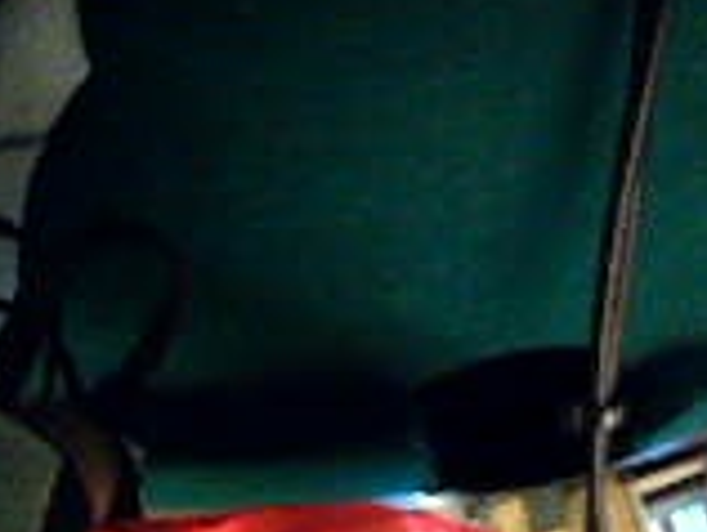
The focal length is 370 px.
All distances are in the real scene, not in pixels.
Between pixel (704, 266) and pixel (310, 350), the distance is 14.2 centimetres.
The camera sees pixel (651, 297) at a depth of 10.0 centimetres.
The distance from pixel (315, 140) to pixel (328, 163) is 0.6 centimetres.
